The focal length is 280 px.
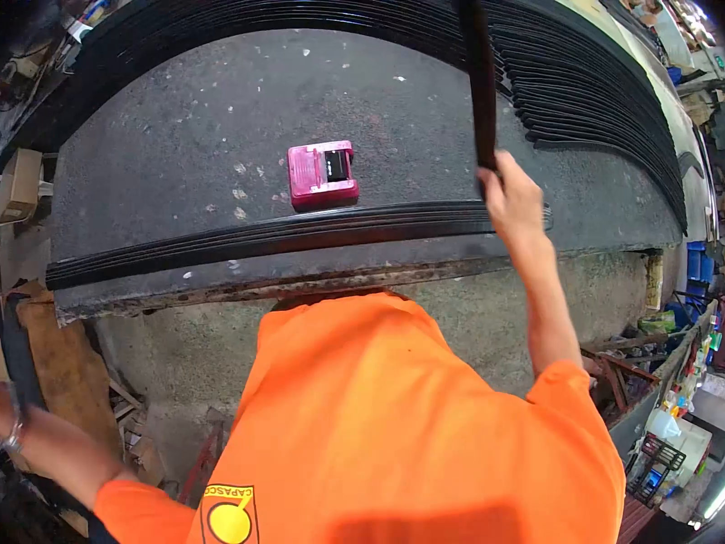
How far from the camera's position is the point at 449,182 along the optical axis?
1.595 ft

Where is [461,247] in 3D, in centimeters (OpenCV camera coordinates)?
(18.5, -4.7, 50.1)

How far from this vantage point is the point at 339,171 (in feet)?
1.43

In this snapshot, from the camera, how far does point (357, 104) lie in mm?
461

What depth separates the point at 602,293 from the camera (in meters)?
1.55

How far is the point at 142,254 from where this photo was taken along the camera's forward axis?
1.349 feet

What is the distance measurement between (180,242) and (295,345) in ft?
0.98

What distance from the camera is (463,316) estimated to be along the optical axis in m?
1.41

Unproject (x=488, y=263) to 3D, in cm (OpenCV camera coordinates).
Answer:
(25.9, -2.0, 53.3)

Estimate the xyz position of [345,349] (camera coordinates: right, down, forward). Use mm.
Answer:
(-20, 87, 308)

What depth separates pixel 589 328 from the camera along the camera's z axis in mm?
1577

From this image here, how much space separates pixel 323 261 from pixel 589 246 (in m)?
0.67

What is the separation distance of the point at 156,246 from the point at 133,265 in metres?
0.07

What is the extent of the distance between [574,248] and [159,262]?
905 mm

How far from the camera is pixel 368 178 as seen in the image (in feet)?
1.54

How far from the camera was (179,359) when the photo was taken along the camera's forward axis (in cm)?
121.5
